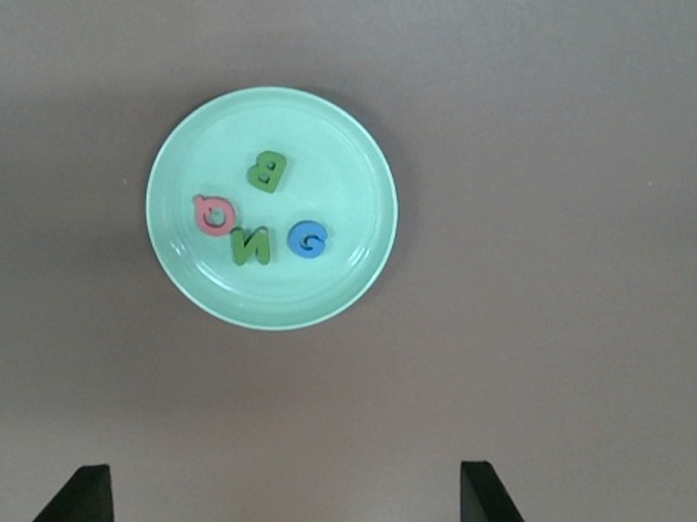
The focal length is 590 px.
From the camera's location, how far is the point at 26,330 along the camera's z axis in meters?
0.516

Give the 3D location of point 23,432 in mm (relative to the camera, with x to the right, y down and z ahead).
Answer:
(-313, 165, 553)

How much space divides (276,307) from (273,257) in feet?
0.143

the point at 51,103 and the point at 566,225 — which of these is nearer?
the point at 51,103

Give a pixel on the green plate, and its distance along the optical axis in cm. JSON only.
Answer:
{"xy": [322, 165], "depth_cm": 47.4}

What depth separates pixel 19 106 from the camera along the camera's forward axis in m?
0.451

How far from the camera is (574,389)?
560mm

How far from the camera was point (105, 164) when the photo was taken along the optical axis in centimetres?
47.0

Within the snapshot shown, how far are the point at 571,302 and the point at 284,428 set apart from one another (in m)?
0.288

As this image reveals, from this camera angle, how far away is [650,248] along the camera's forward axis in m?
0.514

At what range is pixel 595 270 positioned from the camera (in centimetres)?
52.0

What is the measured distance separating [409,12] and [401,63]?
3.6cm

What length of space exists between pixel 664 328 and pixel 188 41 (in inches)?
18.76

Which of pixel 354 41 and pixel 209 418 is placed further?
pixel 209 418

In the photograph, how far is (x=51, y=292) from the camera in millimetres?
505

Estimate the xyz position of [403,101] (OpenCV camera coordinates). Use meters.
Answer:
(0.043, -0.125, 0.464)

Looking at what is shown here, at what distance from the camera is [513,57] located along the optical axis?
45.6 centimetres

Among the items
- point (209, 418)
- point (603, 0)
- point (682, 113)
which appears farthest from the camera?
point (209, 418)
